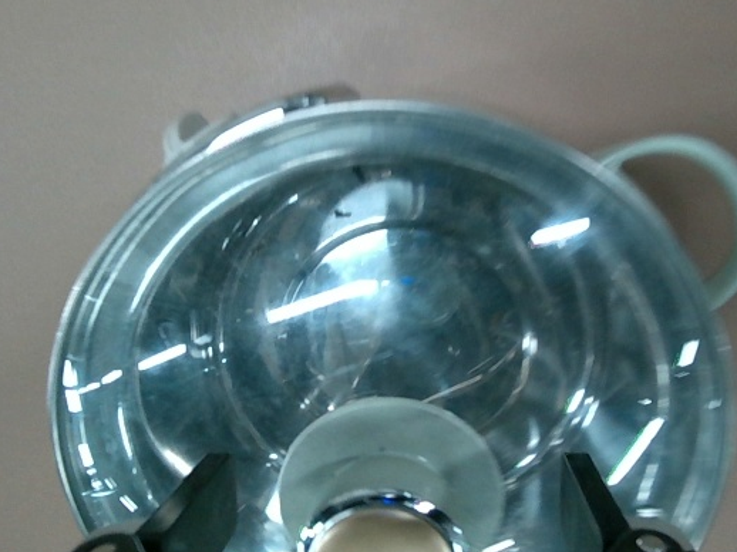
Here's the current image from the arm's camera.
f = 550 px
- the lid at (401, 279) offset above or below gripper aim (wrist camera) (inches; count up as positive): 1.8
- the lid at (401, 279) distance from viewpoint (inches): 9.6
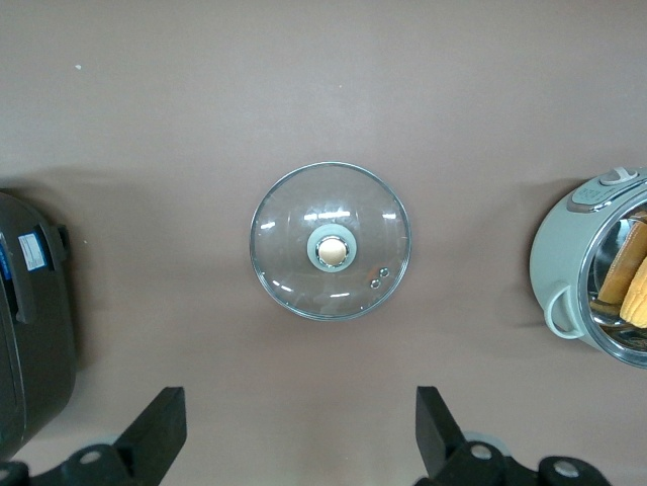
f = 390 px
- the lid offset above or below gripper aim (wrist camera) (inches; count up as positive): 1.4
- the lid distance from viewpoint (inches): 20.8
